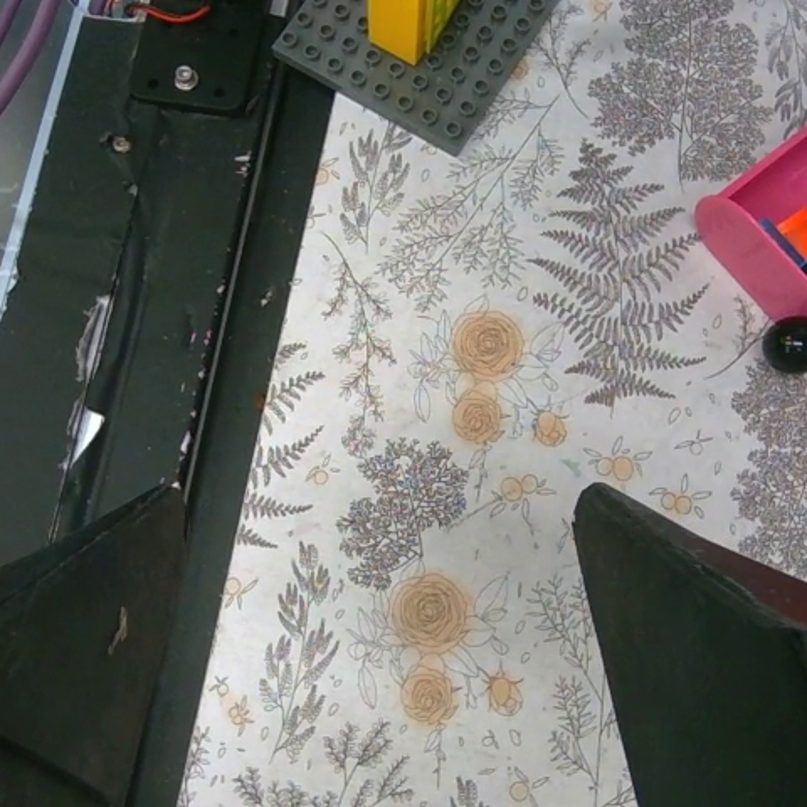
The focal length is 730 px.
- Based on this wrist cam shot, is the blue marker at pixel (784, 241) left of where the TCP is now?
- nope
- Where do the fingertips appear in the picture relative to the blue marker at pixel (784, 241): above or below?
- Below.
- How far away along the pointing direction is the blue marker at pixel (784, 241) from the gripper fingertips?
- Approx. 22.9 centimetres.
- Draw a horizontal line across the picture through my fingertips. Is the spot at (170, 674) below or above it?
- Below.
